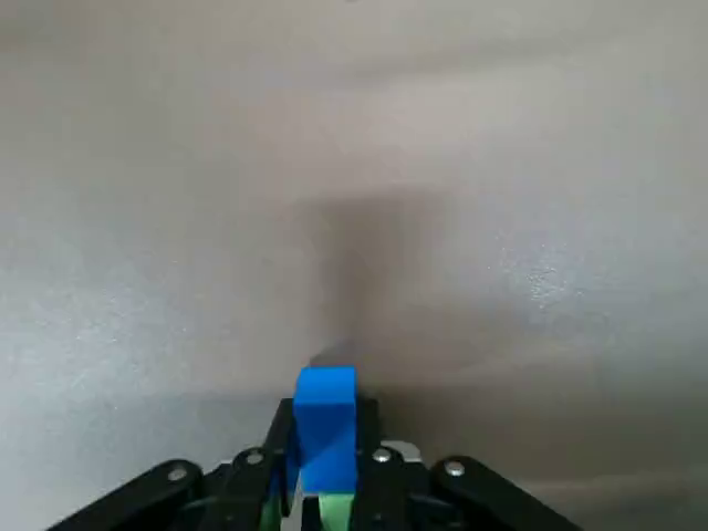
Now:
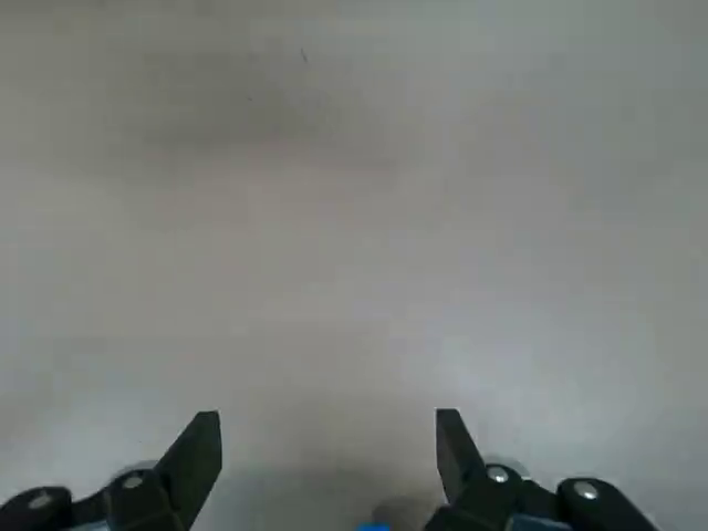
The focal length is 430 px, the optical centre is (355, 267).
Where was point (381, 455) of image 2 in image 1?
[319, 257]
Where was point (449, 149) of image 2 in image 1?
out of view
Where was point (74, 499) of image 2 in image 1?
on the gripper
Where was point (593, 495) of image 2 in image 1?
on the gripper
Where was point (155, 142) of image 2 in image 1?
out of view
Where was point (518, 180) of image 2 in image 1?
out of view
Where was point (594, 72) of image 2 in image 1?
out of view
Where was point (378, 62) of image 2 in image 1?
out of view
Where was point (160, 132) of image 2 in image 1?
out of view
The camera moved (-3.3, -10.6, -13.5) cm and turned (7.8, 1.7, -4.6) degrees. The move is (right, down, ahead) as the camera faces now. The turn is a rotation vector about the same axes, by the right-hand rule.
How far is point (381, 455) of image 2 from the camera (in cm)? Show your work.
Same point in image 1: (319, 257)
Lens distortion: small
Without the rotation = (319, 257) rotated by (-7.8, -1.7, 4.6) degrees = (304, 312)
Shift in y = 312 − 455 = -143 px
Pixels from centre = 312 − 267 = 45 px
Depth = (focal length × move down − pixels from centre × move ahead) ÷ shift = (430 × (-10.6) − 45 × (-13.5)) ÷ (-143) = (-4558 − (-607.5)) ÷ (-143) = -3950.5 ÷ (-143) = 27.6 cm
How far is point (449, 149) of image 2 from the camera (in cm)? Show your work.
Same point in image 1: out of view, so can't triangulate
Estimated depth ≈ 23.5 cm
